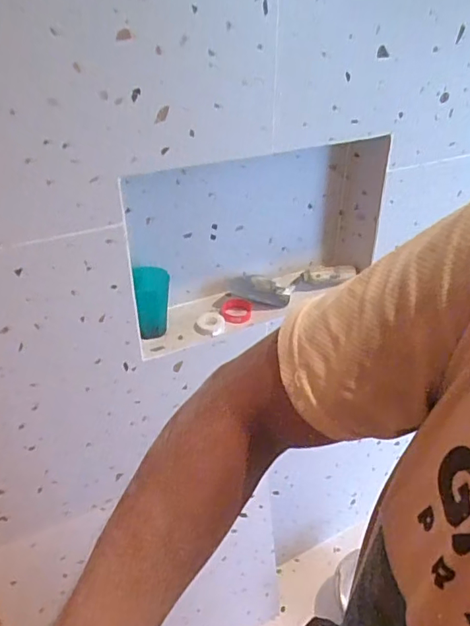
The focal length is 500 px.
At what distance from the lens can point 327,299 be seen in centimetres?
32.0

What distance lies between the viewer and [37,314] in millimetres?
719

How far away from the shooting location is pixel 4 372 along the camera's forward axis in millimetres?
738

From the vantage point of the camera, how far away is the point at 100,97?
2.013ft

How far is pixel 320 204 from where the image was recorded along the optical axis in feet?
3.313

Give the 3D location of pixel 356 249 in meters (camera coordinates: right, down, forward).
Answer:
(0.252, -0.133, 1.038)

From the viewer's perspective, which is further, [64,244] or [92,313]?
[92,313]

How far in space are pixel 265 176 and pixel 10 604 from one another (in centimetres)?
92.7

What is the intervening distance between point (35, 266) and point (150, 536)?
47.4 centimetres

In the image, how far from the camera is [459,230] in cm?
25.2

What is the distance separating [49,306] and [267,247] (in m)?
0.452

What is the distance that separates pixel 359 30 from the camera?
27.64 inches

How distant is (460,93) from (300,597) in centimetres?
130.8

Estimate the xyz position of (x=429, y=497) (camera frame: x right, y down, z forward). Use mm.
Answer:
(99, 94, 256)

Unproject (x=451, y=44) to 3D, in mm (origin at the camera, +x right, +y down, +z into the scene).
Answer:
(359, -444, 827)

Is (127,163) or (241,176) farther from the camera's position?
(241,176)

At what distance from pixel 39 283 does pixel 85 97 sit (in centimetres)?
25.5

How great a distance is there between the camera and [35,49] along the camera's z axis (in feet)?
1.804

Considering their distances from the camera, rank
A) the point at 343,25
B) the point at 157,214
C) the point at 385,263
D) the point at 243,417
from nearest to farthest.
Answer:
the point at 385,263
the point at 243,417
the point at 343,25
the point at 157,214

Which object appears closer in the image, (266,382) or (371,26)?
(266,382)

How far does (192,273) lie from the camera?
3.155ft

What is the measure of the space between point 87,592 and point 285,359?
18.5 centimetres

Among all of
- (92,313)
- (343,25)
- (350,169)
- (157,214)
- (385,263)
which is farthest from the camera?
(350,169)
